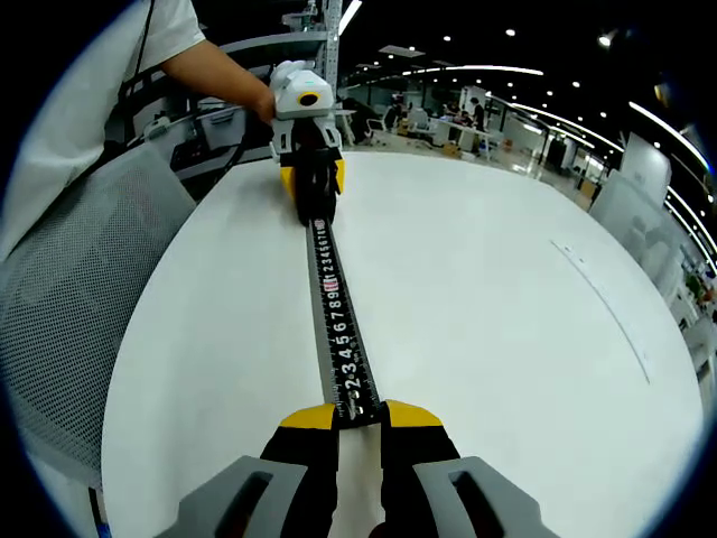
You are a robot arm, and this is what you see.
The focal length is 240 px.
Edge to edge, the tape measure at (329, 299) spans 0.030 m.
